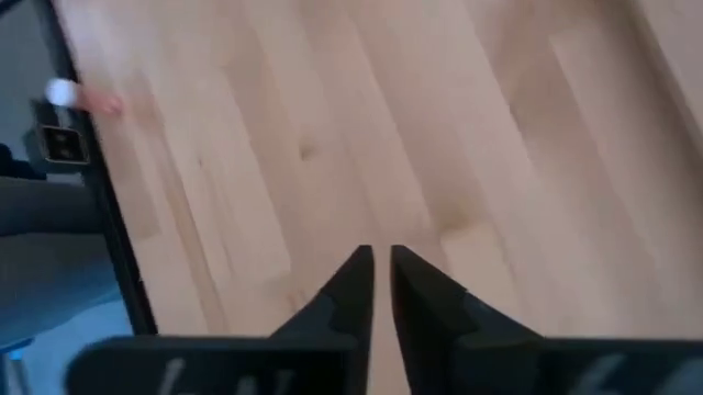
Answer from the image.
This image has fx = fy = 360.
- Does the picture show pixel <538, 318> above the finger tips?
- no
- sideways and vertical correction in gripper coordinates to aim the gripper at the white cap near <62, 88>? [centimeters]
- left: 30.1 cm; up: 3.3 cm
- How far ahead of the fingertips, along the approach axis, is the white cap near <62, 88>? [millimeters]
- 271 mm
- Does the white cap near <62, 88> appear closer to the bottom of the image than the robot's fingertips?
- no
